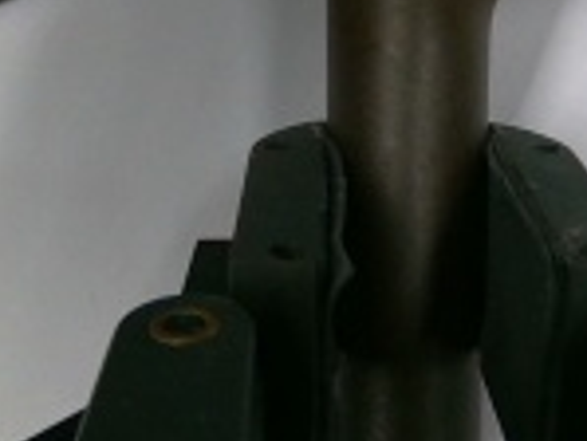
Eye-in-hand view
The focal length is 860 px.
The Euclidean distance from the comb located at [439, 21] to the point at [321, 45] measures 34 millimeters.
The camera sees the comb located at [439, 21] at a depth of 88 millimeters.
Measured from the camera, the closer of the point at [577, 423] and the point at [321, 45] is the point at [577, 423].
